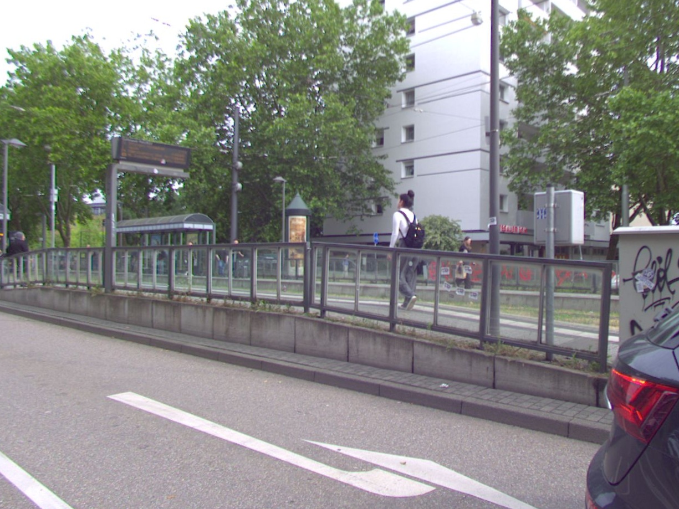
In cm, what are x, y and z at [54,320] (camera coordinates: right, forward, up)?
(-597, 1224, -136)

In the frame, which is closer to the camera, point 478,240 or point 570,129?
point 570,129

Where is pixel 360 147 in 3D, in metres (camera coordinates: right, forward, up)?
(1.63, 40.32, 7.59)

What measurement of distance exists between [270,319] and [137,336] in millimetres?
2936

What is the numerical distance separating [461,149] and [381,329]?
3537 centimetres

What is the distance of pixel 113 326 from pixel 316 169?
28.3 metres

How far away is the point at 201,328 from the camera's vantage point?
8975 millimetres

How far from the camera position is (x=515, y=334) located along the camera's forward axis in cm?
597

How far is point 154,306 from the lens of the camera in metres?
10.1

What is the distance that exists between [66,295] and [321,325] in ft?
28.2

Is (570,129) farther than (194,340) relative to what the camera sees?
Yes

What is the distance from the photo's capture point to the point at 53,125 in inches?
1671

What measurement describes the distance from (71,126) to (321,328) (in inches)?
1595

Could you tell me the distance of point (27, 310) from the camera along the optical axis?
1418cm

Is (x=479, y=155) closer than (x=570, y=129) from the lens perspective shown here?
No

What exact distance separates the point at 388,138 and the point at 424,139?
3.77 metres

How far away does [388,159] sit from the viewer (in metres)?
44.7

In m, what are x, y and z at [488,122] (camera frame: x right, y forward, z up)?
(1.56, 5.65, 1.34)

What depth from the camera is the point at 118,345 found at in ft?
30.9

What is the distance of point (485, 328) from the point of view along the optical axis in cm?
632

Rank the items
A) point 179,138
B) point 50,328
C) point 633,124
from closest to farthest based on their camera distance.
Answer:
1. point 50,328
2. point 633,124
3. point 179,138

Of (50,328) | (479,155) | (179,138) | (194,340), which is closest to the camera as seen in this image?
(194,340)

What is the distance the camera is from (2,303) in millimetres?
16443
